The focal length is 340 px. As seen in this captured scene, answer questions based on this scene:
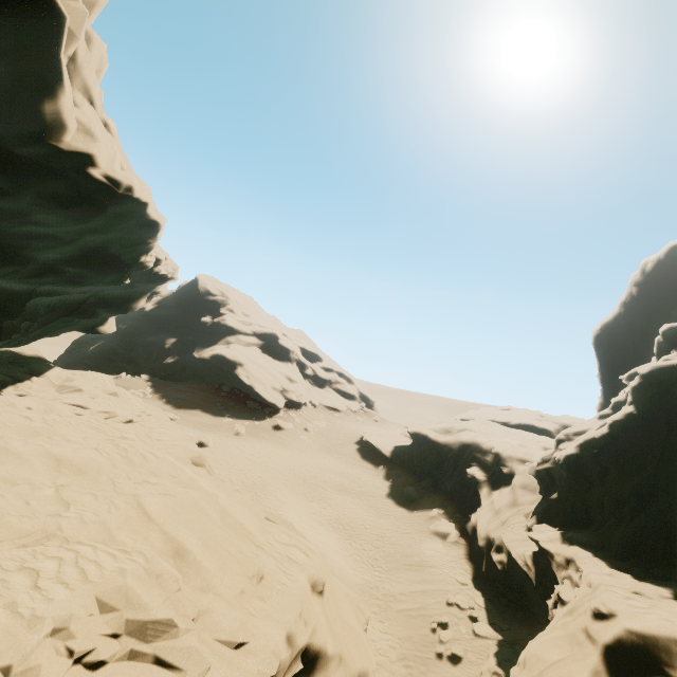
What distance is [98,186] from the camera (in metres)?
7.44

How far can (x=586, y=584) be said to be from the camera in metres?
10.5

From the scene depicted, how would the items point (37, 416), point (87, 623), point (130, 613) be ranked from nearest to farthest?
point (87, 623), point (130, 613), point (37, 416)

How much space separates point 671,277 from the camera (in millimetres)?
28500

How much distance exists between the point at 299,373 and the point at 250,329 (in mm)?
11604

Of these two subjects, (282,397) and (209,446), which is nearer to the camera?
(209,446)

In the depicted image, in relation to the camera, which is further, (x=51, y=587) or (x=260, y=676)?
(x=260, y=676)

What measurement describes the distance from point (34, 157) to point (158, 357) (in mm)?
51577

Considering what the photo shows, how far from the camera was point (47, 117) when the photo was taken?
573 centimetres

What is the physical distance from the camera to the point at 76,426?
29.1 feet

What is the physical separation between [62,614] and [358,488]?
3023cm

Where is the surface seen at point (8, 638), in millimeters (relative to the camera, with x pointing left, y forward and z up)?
(3534, 3631, -3217)

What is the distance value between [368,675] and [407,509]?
23417 millimetres

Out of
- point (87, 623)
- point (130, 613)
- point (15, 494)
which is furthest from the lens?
point (15, 494)

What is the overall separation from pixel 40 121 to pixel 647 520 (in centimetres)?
1946

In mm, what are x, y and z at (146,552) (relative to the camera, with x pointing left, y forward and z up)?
(3080, 5430, -3436)

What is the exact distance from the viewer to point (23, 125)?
18.9 ft

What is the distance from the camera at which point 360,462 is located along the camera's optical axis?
38.1 m

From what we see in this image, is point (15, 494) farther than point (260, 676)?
Yes

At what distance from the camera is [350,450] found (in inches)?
1626

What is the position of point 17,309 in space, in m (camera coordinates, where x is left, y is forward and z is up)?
(11.94, 12.59, 1.08)

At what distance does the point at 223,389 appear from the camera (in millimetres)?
47094

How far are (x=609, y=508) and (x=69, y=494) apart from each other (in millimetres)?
18030
